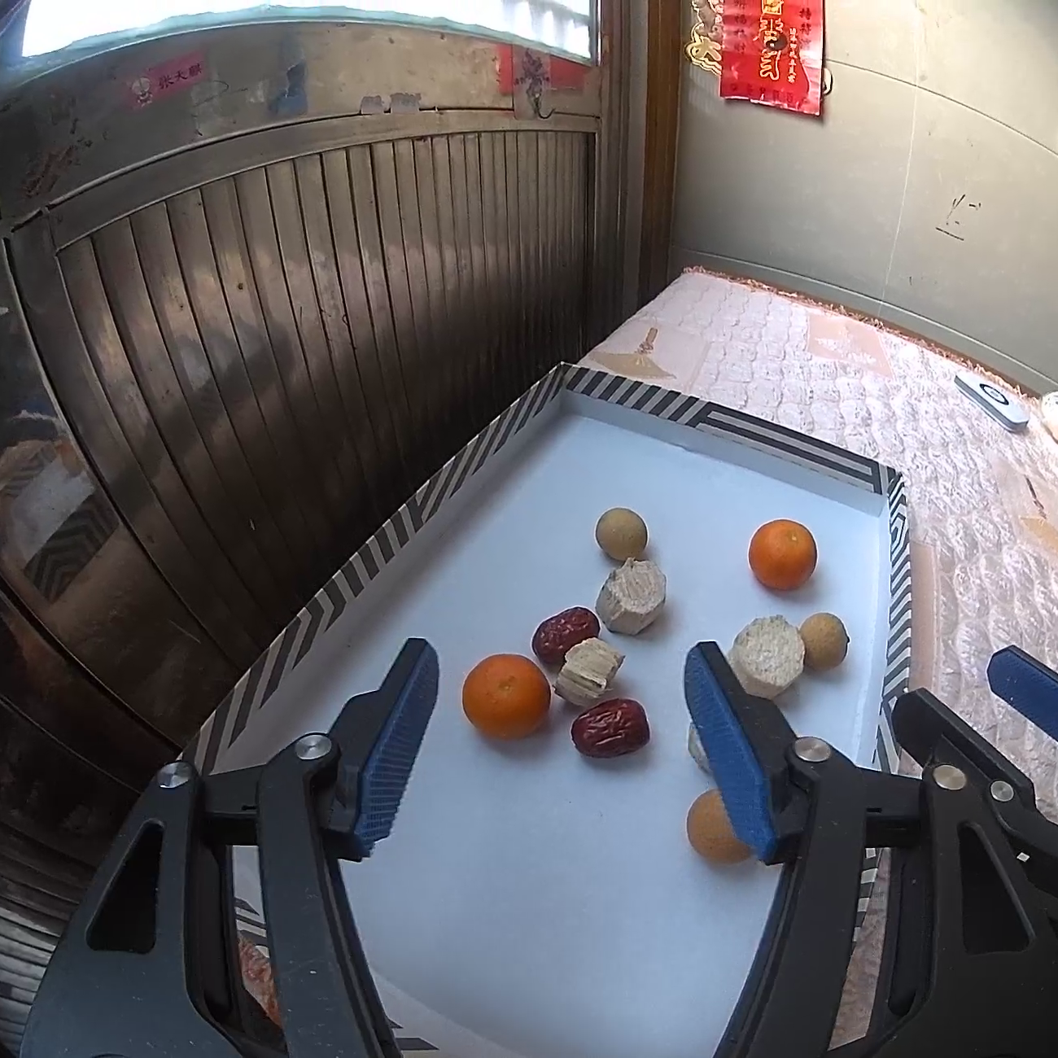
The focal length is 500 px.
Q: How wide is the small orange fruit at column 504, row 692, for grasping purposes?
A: Approximately 3.1 cm.
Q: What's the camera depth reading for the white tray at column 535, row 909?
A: The depth is 13.4 cm.
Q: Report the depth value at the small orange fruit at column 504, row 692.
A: Roughly 16.6 cm.
